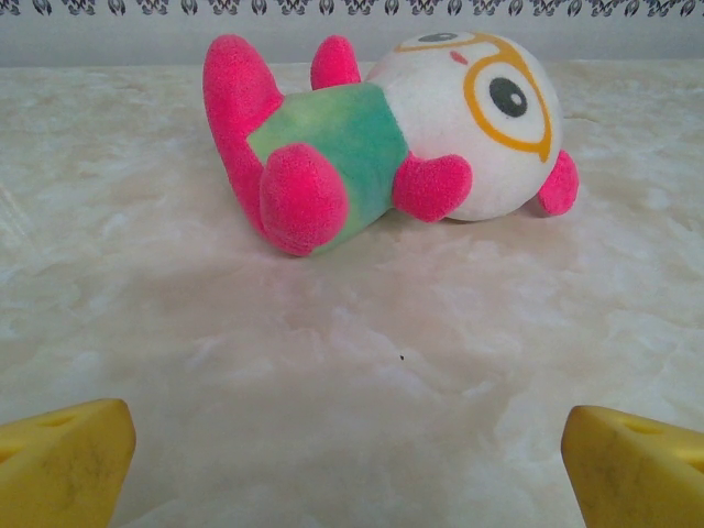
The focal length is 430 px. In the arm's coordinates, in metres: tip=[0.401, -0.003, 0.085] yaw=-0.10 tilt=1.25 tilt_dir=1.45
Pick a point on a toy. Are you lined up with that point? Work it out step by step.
Toy: pixel (448, 132)
Spot straight below the gripper: (334, 523)
Gap right in the image: about 0.047 m
Gap up in the image: about 0.148 m
Image right, in the arm's axes = (cos(yaw), sin(yaw)) = (cos(-0.10), sin(-0.10)) = (0.995, -0.100)
Image up, in the arm's axes = (-sin(yaw), cos(yaw)) = (0.100, 0.995)
Move = gap right * image right + gap up * image up = 0.047 * (0.995, -0.100) + 0.148 * (0.100, 0.995) = (0.062, 0.143) m
Target = tip + move = (0.401, -0.003) + (0.062, 0.143) = (0.463, 0.140) m
Length of the move = sqrt(0.062^2 + 0.143^2) = 0.156 m
Lined up (within 0.02 m)? 0.156 >= 0.02, so no
